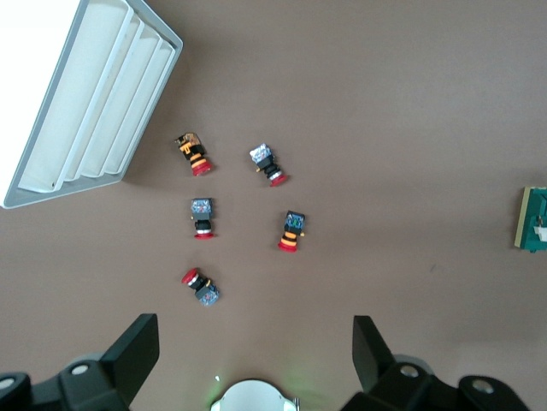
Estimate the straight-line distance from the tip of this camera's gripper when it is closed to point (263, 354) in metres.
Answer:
0.609

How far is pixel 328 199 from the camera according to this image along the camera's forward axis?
647 millimetres

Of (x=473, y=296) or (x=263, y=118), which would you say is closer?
(x=263, y=118)

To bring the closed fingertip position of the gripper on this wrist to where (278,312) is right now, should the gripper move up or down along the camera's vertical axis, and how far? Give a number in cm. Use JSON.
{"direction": "down", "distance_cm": 15.4}

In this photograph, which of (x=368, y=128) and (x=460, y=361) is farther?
(x=460, y=361)

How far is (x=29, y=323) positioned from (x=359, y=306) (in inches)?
27.80

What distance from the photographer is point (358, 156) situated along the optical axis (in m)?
0.630

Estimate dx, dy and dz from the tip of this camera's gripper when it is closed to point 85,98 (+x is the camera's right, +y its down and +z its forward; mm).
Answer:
(-229, -200, 246)

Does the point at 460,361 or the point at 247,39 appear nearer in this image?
the point at 247,39

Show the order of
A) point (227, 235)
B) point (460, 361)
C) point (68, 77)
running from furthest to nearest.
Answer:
1. point (460, 361)
2. point (227, 235)
3. point (68, 77)

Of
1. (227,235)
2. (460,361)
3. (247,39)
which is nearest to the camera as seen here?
(247,39)

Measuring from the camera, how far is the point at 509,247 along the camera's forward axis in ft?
2.185

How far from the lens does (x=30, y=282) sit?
27.06 inches

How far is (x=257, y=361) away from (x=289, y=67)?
1.989 feet

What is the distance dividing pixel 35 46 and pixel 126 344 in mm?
360

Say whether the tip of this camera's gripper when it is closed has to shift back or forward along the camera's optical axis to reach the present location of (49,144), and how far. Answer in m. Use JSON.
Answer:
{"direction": "forward", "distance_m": 0.229}

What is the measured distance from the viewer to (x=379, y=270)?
2.220 ft

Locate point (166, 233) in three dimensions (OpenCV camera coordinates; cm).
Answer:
(-22.1, 4.8, 66.4)

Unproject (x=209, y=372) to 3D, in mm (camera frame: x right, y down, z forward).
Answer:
(-147, 359, 728)

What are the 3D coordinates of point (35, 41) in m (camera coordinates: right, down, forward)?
(-0.245, -0.171, 0.335)

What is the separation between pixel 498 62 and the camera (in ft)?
1.956

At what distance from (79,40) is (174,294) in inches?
19.41

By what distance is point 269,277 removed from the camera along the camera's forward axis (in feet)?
2.235

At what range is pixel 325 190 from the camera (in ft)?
2.112

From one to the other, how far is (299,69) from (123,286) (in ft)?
1.826

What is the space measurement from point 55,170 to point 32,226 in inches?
12.87

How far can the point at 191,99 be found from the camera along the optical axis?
0.612 metres
